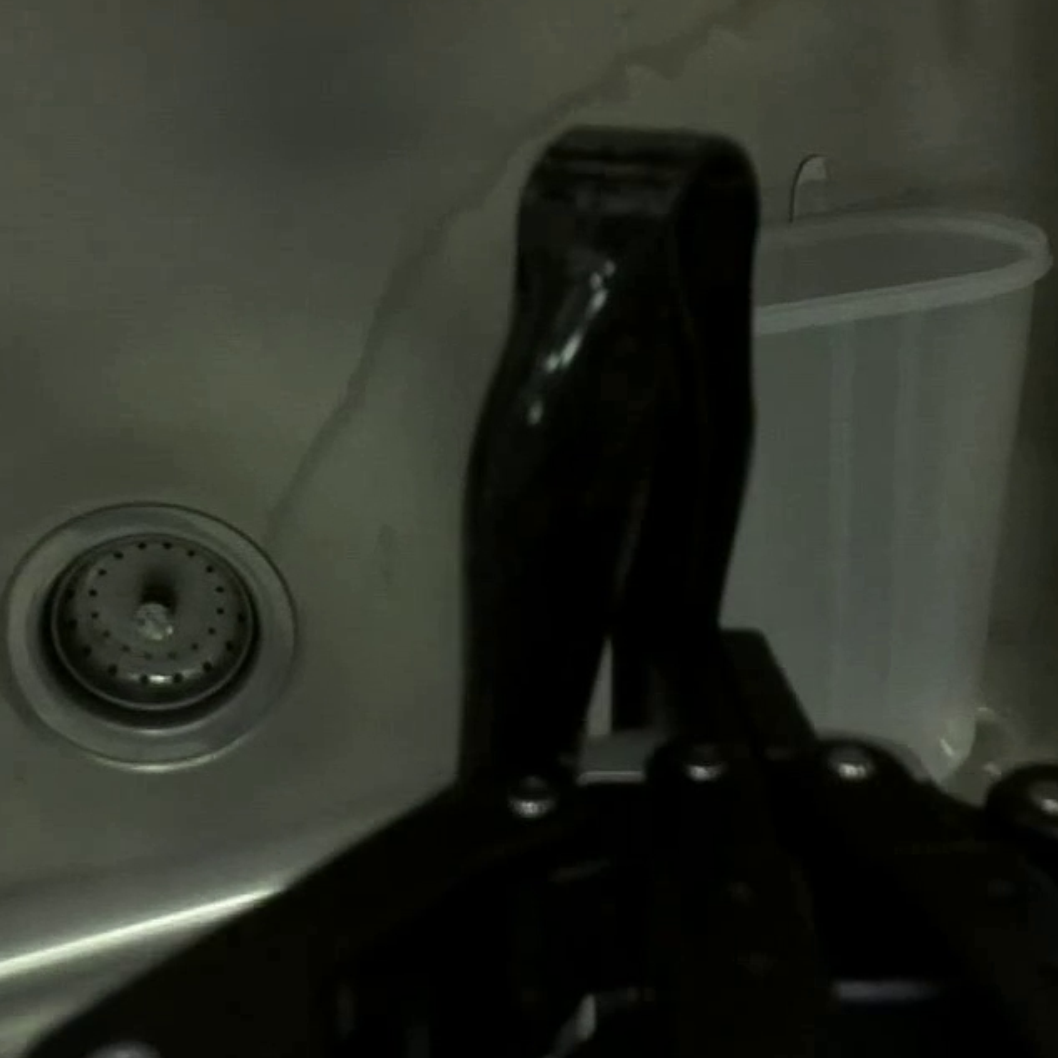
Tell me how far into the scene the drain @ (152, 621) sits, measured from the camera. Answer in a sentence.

The drain @ (152, 621) has a depth from the camera of 49.2 cm.

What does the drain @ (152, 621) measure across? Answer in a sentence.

The drain @ (152, 621) has a width of 11.0 cm.

